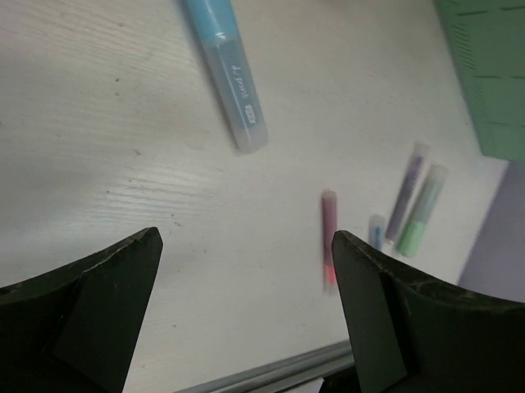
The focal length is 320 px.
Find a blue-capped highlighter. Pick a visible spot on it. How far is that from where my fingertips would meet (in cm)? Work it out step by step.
Where the fingertips would meet: pixel (244, 235), depth ≈ 14.9 cm
Blue-capped highlighter: pixel (214, 16), depth ≈ 17.4 cm
Forward = object depth - fingertip depth = 17.4 - 14.9 = 2.5 cm
Right of the fingertips ≈ -1.7 cm
Down from the fingertips ≈ -11.6 cm
Straight-line distance = sqrt(forward^2 + right^2 + down^2) = sqrt(2.5^2 + (-1.7)^2 + (-11.6)^2) = 12.0 cm
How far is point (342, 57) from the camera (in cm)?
25.4
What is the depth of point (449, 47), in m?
0.326
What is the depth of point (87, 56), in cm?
16.2
